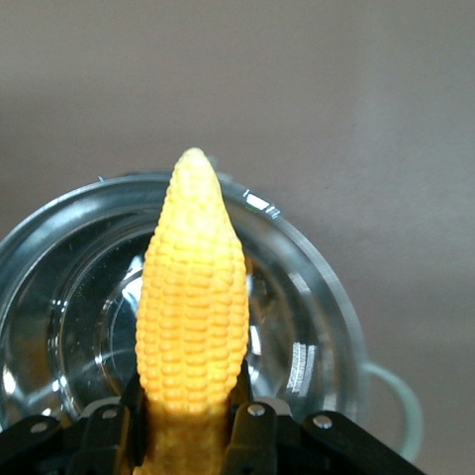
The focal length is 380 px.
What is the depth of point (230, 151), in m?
0.335
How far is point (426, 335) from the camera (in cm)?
31.9
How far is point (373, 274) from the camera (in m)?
0.323
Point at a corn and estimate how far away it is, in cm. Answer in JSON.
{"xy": [192, 317], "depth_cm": 12.8}
